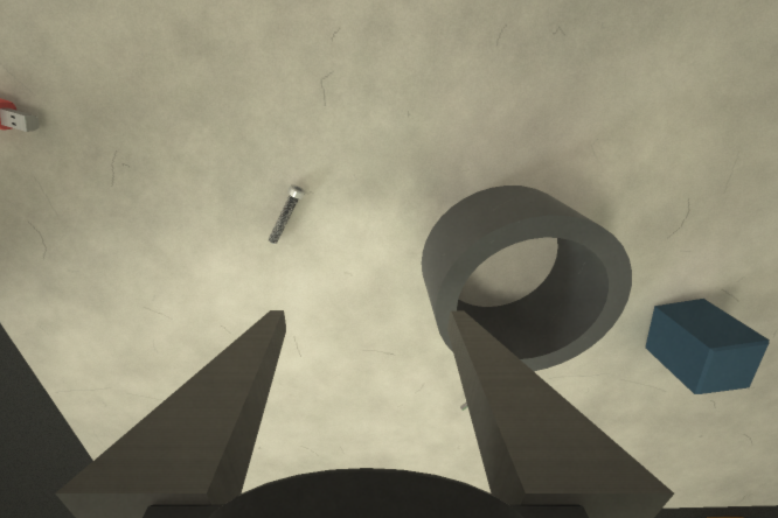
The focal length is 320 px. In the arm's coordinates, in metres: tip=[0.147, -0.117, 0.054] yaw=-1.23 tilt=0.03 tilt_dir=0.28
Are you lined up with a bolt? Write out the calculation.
Bolt: pixel (286, 212)
Where the gripper would land: (367, 232)
Gap right in the image ≈ -0.047 m
Gap up in the image ≈ 0.015 m
Image right, in the arm's axes = (cos(yaw), sin(yaw)) = (cos(-1.23), sin(-1.23)) = (0.334, -0.942)
Image up, in the arm's axes = (-sin(yaw), cos(yaw)) = (0.942, 0.334)
Move = gap right × image right + gap up × image up = -0.047 × (0.334, -0.942) + 0.015 × (0.942, 0.334) = (-0.002, 0.049) m
Goal = tip + move = (0.147, -0.117) + (-0.002, 0.049) = (0.145, -0.068) m
Length of the move = √((-0.002)² + 0.049²) = 0.049 m
Lined up (within 0.02 m)? 0.049 ≥ 0.02, so no
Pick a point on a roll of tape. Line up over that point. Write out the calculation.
Roll of tape: pixel (562, 296)
Where the gripper would land: (367, 232)
Gap right in the image ≈ 0.119 m
Gap up in the image ≈ -0.034 m
Image right, in the arm's axes = (cos(yaw), sin(yaw)) = (cos(-1.23), sin(-1.23)) = (0.334, -0.942)
Image up, in the arm's axes = (-sin(yaw), cos(yaw)) = (0.942, 0.334)
Move = gap right × image right + gap up × image up = 0.119 × (0.334, -0.942) + (-0.034) × (0.942, 0.334) = (0.008, -0.123) m
Goal = tip + move = (0.147, -0.117) + (0.008, -0.123) = (0.155, -0.240) m
Length of the move = √(0.008² + (-0.123)²) = 0.123 m
Already lined up (within 0.02 m)? 0.123 ≥ 0.02, so no
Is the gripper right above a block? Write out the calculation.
Block: pixel (704, 347)
Where the gripper would land: (367, 232)
Gap right in the image ≈ 0.199 m
Gap up in the image ≈ -0.057 m
Image right, in the arm's axes = (cos(yaw), sin(yaw)) = (cos(-1.23), sin(-1.23)) = (0.334, -0.942)
Image up, in the arm's axes = (-sin(yaw), cos(yaw)) = (0.942, 0.334)
Move = gap right × image right + gap up × image up = 0.199 × (0.334, -0.942) + (-0.057) × (0.942, 0.334) = (0.013, -0.206) m
Goal = tip + move = (0.147, -0.117) + (0.013, -0.206) = (0.160, -0.323) m
Length of the move = √(0.013² + (-0.206)²) = 0.206 m
Lined up (within 0.02 m)? 0.206 ≥ 0.02, so no
